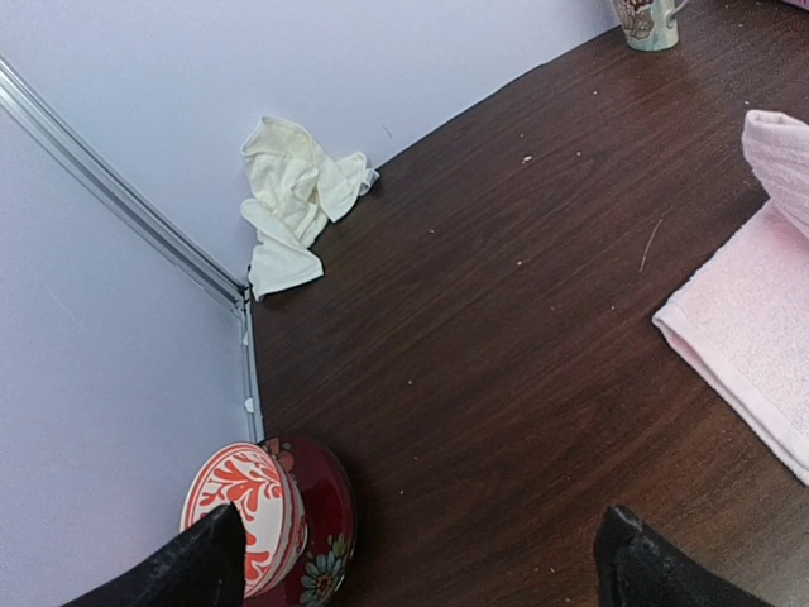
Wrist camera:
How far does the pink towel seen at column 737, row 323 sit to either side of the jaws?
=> It's 20.2 centimeters to the right.
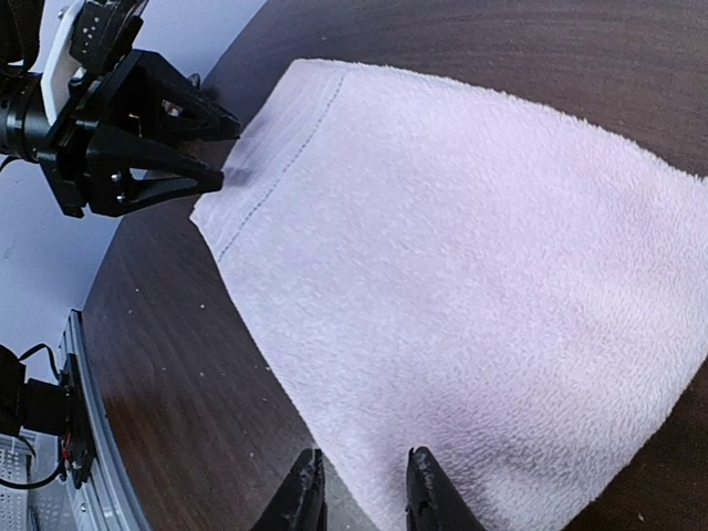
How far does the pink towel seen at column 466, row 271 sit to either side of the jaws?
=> It's 3.8 centimeters to the right.
